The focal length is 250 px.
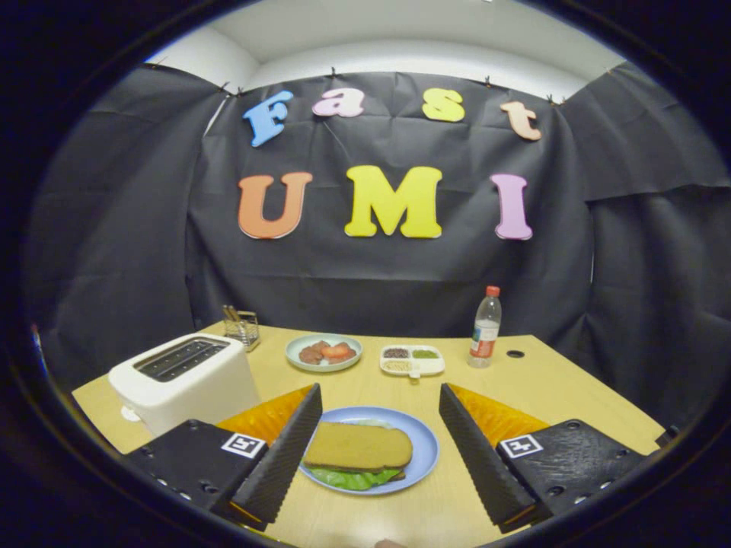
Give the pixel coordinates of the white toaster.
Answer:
(183, 380)

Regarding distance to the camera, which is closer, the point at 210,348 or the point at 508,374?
the point at 210,348

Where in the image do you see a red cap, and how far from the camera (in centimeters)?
(493, 291), 51.9 centimeters

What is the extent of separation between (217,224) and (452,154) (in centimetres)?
101.4

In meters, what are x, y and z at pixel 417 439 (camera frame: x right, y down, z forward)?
(0.068, 0.276, 0.271)

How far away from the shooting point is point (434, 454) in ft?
0.749

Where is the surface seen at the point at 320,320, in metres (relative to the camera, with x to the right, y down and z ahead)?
(-0.173, 0.197, 0.901)

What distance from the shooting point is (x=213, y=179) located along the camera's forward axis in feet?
2.807

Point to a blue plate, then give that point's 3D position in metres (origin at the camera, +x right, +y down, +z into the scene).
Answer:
[424, 449], at (0.073, 0.281, 0.247)

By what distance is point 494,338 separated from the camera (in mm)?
515

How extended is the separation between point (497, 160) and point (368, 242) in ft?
2.210

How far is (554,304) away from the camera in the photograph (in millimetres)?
808

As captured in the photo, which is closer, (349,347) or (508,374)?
(508,374)

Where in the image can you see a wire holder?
[243, 328]

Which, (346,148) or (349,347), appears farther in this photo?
(346,148)

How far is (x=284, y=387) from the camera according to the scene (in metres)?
0.441

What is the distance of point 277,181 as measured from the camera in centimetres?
88.8

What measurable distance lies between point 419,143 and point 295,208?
0.573 meters

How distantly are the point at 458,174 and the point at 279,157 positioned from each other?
2.423ft

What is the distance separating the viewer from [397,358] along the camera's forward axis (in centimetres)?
58.5

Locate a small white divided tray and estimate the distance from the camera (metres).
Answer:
(413,360), 0.569 metres

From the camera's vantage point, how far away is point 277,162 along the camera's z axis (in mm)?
882
